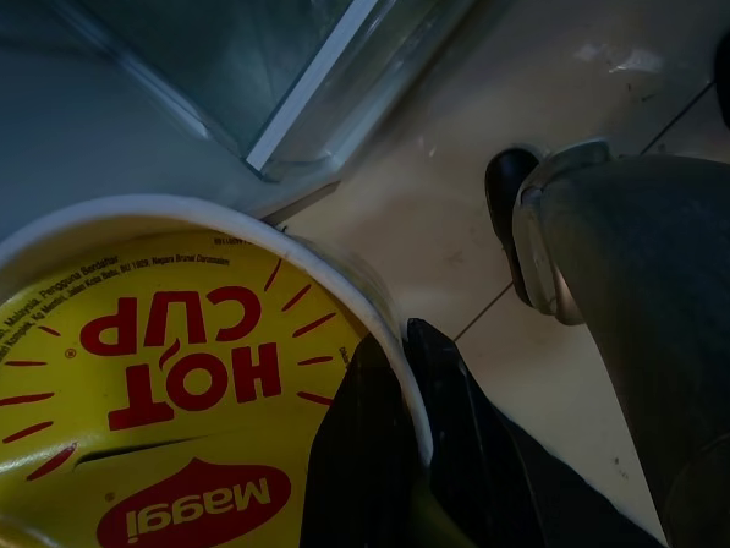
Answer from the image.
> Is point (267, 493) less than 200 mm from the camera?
yes
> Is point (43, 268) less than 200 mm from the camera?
yes
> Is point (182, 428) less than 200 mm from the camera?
yes
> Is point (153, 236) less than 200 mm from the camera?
yes
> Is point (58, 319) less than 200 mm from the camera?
yes
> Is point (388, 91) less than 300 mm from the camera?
no
